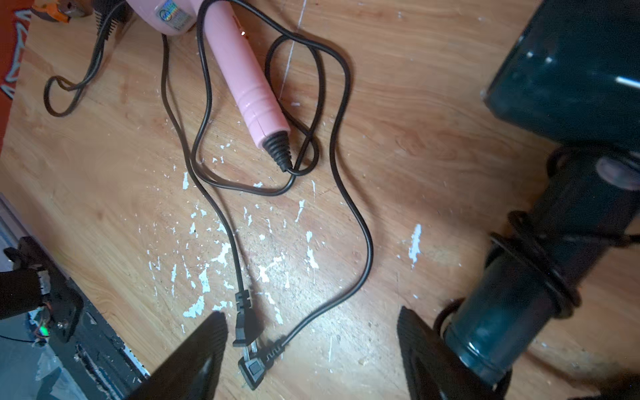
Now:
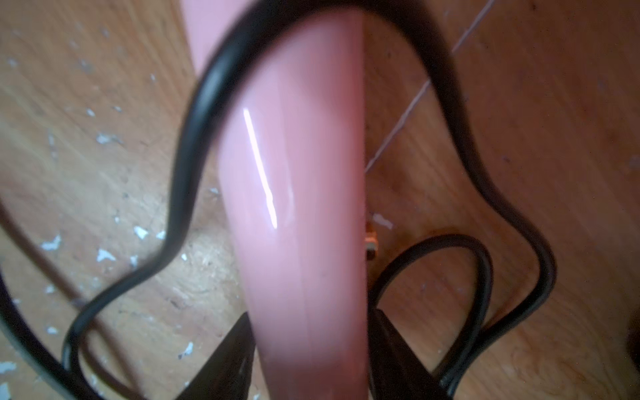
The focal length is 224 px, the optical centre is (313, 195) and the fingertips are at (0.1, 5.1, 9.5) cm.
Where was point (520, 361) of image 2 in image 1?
[405, 143]
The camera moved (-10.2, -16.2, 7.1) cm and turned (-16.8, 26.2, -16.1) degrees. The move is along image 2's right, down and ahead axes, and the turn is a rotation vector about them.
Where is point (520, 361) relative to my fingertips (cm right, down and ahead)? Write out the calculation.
Match in image 1: (405, 143)
Lens distortion: small
Without the rotation = (405, 143) rotated by (16.8, -26.2, 16.1) degrees = (322, 90)
Disparity in y = 90 - 361 = -271 px
Pixels from centre = 90 - 195 = -105 px
Depth = (focal length * move down - pixels from centre * move ahead) / disparity = (224 * (-16.2) - (-105) * 7.1) / (-271) = (-3628.8 - (-745.5)) / (-271) = -2883.3 / (-271) = 10.6 cm
Right of the camera ≈ 9.8 cm
Down from the camera ≈ 7.4 cm
From the fingertips = (right, down, depth) - fingertips = (9.8, 7.4, 10.6) - (0.1, 5.1, 9.5) = (9.7, 2.3, 1.1) cm
Between the fingers? no
